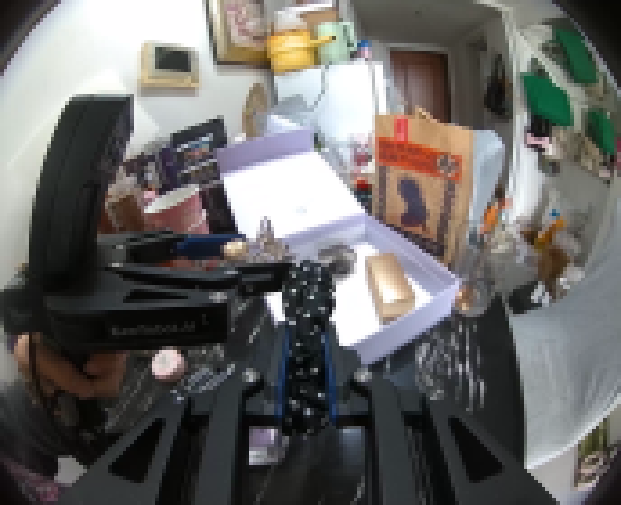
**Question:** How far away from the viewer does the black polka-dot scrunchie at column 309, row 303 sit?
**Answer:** 119 mm.

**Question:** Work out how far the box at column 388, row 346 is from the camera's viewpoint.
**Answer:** 252 mm.

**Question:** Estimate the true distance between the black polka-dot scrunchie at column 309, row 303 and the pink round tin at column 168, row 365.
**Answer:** 254 mm.

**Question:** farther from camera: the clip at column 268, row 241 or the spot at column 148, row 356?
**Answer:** The spot at column 148, row 356.

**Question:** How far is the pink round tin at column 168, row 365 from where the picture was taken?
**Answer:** 256 mm.

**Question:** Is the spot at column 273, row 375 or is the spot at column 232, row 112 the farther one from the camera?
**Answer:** The spot at column 232, row 112.

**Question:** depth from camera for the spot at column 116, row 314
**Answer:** 62 mm.

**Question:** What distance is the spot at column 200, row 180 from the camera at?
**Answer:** 464 mm.

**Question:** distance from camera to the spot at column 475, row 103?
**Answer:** 1903 mm.

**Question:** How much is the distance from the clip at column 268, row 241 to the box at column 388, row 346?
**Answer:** 182 mm.

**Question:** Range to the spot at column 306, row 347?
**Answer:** 102 mm.

